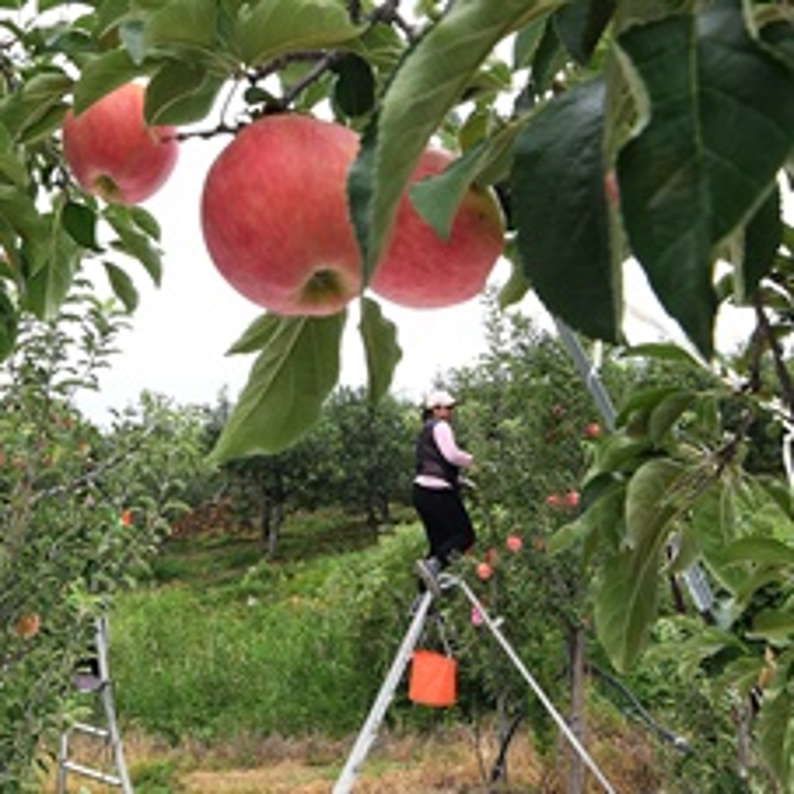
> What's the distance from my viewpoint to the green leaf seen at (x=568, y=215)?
53.5 cm
